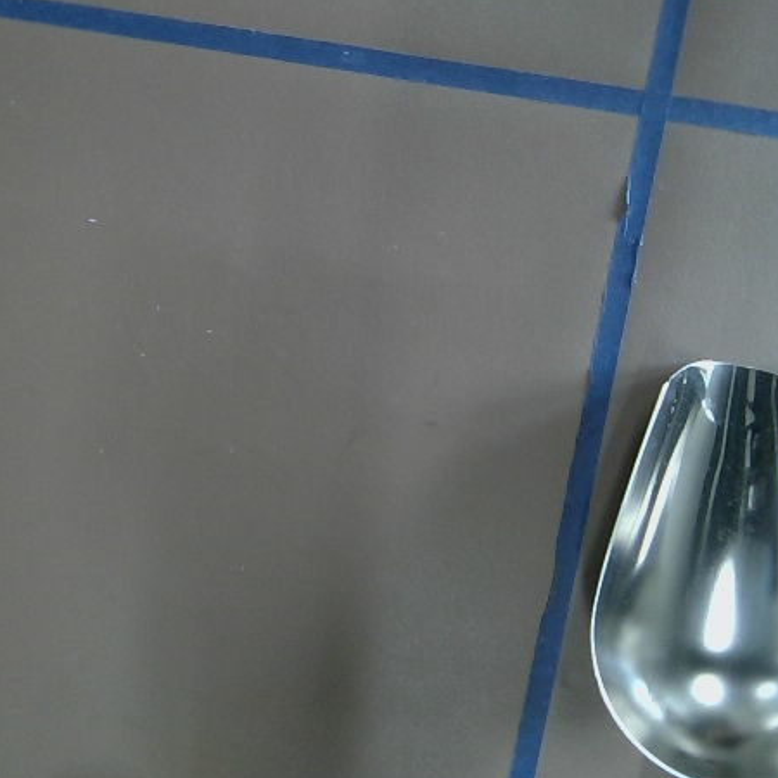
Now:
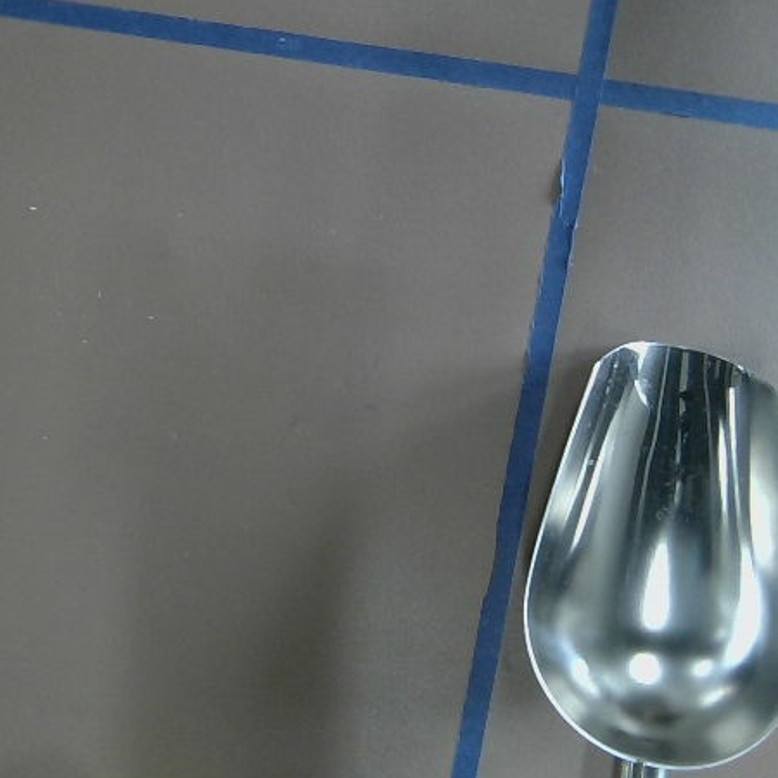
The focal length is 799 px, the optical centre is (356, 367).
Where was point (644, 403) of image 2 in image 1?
[710, 423]
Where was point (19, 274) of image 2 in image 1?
[79, 284]
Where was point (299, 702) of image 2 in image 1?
[355, 716]
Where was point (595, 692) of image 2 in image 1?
[657, 713]
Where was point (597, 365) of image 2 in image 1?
[666, 385]
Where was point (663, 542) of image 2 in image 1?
[728, 563]
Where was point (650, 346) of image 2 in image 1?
[716, 365]
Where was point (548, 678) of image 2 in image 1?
[611, 697]
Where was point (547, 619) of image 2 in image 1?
[609, 639]
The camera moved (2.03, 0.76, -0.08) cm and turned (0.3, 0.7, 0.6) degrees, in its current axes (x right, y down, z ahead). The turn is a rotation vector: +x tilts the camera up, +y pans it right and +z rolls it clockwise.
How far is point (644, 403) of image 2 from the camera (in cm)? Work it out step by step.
Match in image 1: (710, 423)
Lens distortion: small
Corrected for the turn = (710, 423) rotated by (-0.3, -0.7, -0.6) degrees = (699, 423)
Parallax in x = 699 - 644 = 55 px
Pixels from centre = 699 - 356 = 343 px
Depth = (focal length * move right - pixels from centre * move ahead) / parallax = (799 * 2.03 - 343 * (-0.08)) / 55 = (1621.97 - (-27.44)) / 55 = 1649.41 / 55 = 30.0 cm
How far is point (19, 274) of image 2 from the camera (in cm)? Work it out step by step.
Match in image 1: (79, 284)
Lens distortion: small
Corrected for the turn = (79, 284) rotated by (-0.3, -0.7, -0.6) degrees = (67, 291)
Parallax in x = 67 - 19 = 48 px
Pixels from centre = 67 - 356 = -289 px
Depth = (focal length * move right - pixels from centre * move ahead) / parallax = (799 * 2.03 - (-289) * (-0.08)) / 48 = (1621.97 - 23.12) / 48 = 1598.85 / 48 = 33.3 cm
